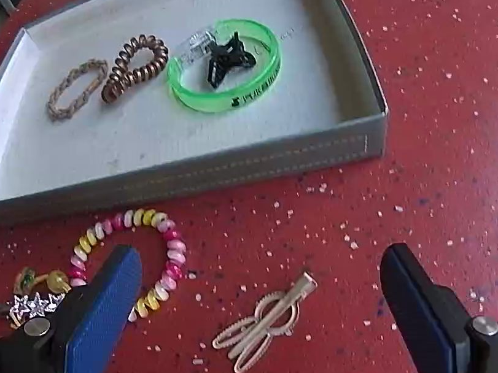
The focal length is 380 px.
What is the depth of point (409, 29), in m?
0.242
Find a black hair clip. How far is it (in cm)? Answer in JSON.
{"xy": [230, 54], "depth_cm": 23.4}
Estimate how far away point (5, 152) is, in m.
0.265
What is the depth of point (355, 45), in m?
0.204
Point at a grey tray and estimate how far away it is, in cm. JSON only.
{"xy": [141, 149], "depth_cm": 22.8}
